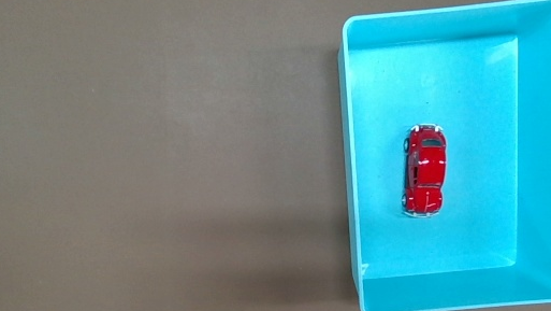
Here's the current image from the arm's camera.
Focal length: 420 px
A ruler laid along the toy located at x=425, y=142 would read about 11.3cm.
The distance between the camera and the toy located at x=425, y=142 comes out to 49.5cm.
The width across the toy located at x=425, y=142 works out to 4.5cm.
